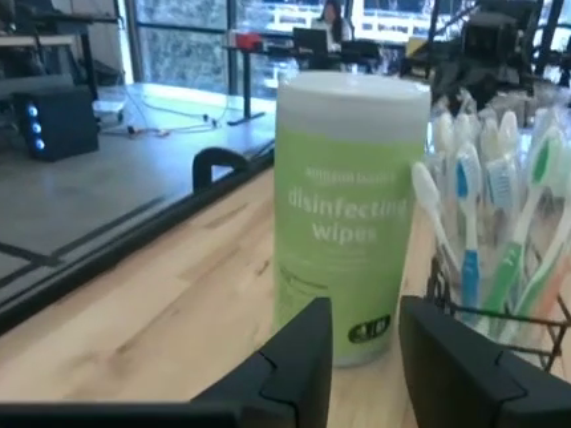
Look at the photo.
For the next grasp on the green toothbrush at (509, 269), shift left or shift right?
For the green toothbrush at (509, 269), it's right.
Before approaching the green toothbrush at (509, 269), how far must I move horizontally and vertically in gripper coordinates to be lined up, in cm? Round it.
Move the gripper 9 cm right and 5 cm down.
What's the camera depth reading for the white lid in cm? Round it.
Close to 26 cm.
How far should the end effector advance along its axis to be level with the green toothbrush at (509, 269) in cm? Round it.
I'd say 13 cm.
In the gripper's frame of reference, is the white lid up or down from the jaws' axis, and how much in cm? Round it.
That's 4 cm up, gripper frame.
